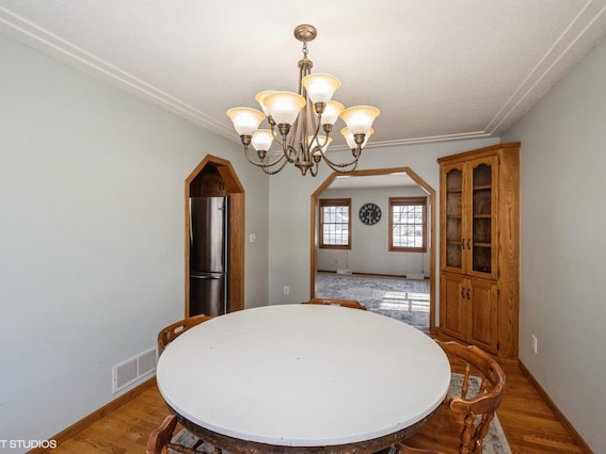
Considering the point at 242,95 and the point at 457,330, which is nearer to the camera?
the point at 242,95

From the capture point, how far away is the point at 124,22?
1582 millimetres

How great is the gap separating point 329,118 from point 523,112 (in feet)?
6.95

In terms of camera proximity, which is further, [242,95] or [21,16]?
[242,95]

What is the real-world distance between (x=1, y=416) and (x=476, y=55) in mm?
3322

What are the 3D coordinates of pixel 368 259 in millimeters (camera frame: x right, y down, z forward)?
(1752, 867, 8167)

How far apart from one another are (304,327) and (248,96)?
1.80 meters

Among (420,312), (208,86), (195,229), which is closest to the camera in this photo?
(208,86)

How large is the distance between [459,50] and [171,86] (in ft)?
6.40

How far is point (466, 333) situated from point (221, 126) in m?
3.36

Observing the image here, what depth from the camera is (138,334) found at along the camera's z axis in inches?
96.5

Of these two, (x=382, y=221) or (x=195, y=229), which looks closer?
(x=195, y=229)

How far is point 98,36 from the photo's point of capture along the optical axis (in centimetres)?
170

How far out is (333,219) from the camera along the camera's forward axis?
339 inches

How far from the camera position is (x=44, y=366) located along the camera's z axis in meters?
1.85

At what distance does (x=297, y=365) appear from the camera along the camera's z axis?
4.12ft

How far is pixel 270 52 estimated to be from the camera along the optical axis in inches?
71.7

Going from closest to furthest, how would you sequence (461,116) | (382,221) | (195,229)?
1. (461,116)
2. (195,229)
3. (382,221)

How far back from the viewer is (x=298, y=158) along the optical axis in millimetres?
1721

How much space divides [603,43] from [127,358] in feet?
11.9

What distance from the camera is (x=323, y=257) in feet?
28.4

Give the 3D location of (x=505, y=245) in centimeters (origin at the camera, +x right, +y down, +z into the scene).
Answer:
(194, 18, 291)

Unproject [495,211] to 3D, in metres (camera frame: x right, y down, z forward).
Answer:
(1.89, -0.15, 2.98)
